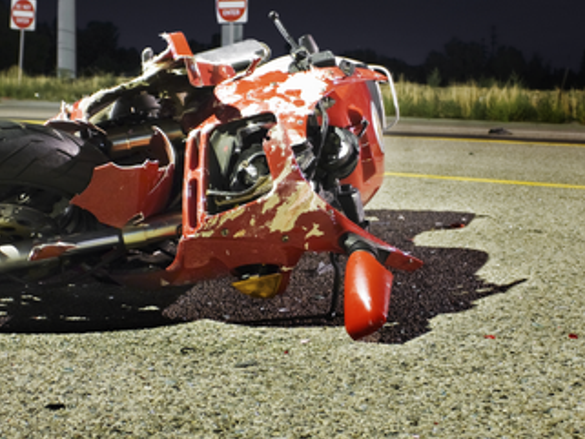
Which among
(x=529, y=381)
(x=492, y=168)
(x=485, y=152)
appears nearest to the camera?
(x=529, y=381)

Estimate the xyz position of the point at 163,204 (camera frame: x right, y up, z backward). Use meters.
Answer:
(-0.47, 0.05, -3.17)

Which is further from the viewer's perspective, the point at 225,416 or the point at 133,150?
the point at 133,150

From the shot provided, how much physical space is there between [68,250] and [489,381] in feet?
4.64

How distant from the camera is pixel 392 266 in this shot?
9.99 feet

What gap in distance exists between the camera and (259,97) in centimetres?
314

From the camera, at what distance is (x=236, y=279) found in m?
3.17

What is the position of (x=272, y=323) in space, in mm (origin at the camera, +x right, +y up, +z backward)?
(-72, -376, -3186)

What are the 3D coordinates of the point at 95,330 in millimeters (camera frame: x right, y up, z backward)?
(-683, -386, -3066)

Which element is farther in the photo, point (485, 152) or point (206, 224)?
point (485, 152)

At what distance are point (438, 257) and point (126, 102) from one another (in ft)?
5.94

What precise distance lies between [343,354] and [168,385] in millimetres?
603

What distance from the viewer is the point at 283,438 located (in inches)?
85.9

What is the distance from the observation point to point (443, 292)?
368cm

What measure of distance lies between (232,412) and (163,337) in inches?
28.4

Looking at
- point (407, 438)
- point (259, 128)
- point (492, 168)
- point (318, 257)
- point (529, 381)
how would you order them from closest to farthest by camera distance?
point (407, 438) → point (529, 381) → point (259, 128) → point (318, 257) → point (492, 168)

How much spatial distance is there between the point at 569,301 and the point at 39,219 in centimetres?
208

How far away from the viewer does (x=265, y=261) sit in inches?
121

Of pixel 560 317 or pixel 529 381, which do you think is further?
pixel 560 317

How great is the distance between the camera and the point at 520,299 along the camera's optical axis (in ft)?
11.7

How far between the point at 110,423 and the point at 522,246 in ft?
9.81

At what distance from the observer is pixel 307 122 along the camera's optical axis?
3149mm

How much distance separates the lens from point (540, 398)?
2.47m
